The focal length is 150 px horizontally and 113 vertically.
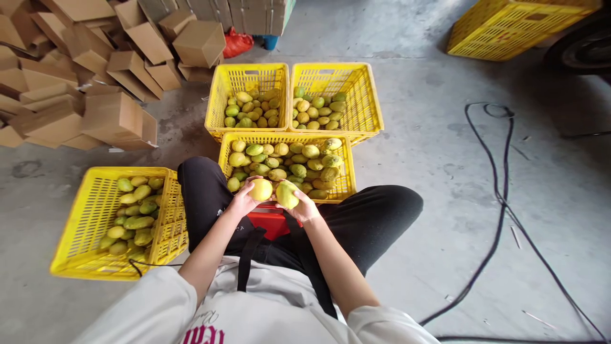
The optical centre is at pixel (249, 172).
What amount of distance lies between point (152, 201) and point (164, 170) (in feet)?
0.764

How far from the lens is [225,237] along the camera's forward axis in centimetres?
33.3

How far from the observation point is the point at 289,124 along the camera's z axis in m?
0.589

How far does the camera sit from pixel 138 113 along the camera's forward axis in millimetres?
785

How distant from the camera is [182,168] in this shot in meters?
0.401

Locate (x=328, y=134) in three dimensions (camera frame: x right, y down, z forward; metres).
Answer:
(0.306, -0.196, 0.574)

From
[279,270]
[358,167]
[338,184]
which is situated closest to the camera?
[279,270]

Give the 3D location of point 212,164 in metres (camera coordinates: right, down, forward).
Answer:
(-0.107, -0.030, 0.421)

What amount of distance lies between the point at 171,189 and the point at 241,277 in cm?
47.9

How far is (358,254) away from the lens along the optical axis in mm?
311

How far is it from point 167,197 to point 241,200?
0.382m

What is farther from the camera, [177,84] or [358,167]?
[177,84]

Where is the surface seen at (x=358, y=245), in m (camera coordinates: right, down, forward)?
(0.230, 0.205, 0.313)

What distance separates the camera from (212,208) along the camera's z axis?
366mm

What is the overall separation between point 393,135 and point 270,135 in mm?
744

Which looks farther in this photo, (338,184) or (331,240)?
(338,184)

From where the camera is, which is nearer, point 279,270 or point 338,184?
point 279,270

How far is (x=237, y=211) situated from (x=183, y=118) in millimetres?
917

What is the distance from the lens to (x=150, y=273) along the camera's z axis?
25.3 centimetres

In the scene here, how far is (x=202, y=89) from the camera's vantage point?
1019 mm

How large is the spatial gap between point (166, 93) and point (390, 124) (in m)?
1.419

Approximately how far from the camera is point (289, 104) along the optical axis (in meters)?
0.614

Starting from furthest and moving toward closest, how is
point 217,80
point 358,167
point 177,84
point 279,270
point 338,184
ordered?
point 177,84 → point 358,167 → point 217,80 → point 338,184 → point 279,270
